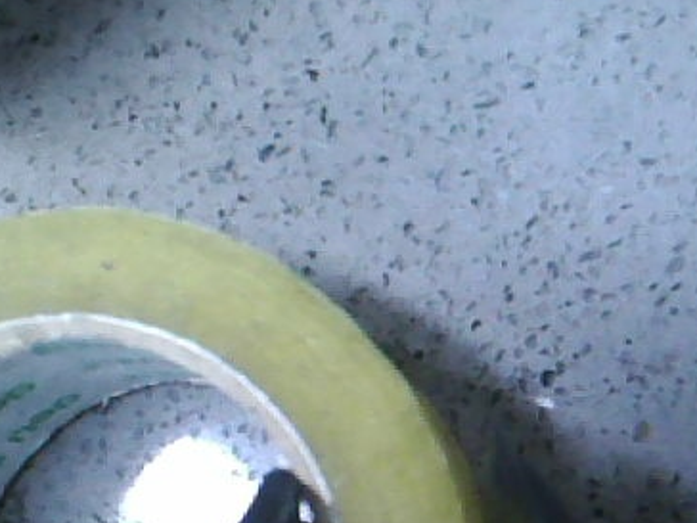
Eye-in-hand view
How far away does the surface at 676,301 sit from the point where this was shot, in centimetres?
roughly 15.9 centimetres

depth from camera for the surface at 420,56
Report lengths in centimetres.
roughly 18.0 centimetres

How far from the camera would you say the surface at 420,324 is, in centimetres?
roughly 16.6 centimetres

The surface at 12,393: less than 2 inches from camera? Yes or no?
no

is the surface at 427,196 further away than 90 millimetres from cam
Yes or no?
yes

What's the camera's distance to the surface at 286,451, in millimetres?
roughly 114 millimetres

